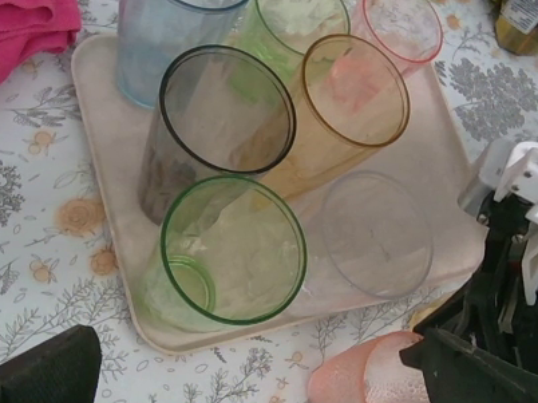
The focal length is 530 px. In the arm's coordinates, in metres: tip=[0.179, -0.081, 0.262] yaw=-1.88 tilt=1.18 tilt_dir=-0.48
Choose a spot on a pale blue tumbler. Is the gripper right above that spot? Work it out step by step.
Pale blue tumbler: at (159, 22)
Going straight down, the gripper lands at: (129, 387)
Offset right in the image ≈ -0.014 m (measured parallel to the ground, though from here the point appears right of the landing spot)
Offset up in the image ≈ 0.217 m
Image right, in the arm's axes = (cos(yaw), sin(yaw)) = (cos(-1.88), sin(-1.88)) = (-0.304, -0.953)
Image up, in the arm's axes = (-sin(yaw), cos(yaw)) = (0.953, -0.304)
Move = offset right · image right + offset up · image up = -0.014 · (-0.304, -0.953) + 0.217 · (0.953, -0.304) = (0.211, -0.053) m
Target = tip + move = (0.179, -0.081) + (0.211, -0.053) = (0.390, -0.134) m
Distance to move = √(0.211² + (-0.053)²) = 0.218 m
Lined up (within 0.02 m)? 0.218 ≥ 0.02, so no
